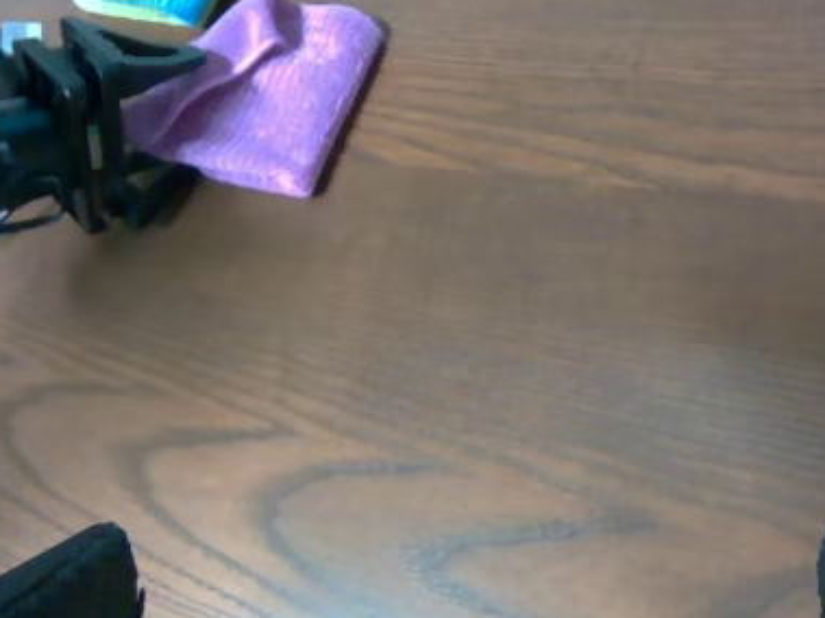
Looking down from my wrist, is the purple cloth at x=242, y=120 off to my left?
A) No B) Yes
B) Yes
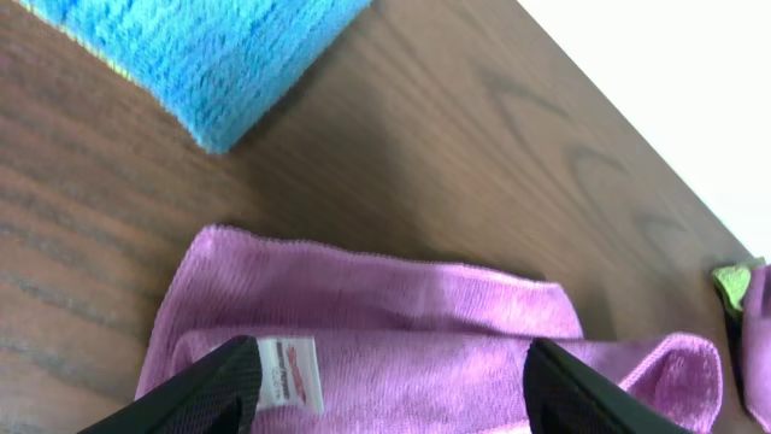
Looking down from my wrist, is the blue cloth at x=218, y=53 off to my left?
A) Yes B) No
A) Yes
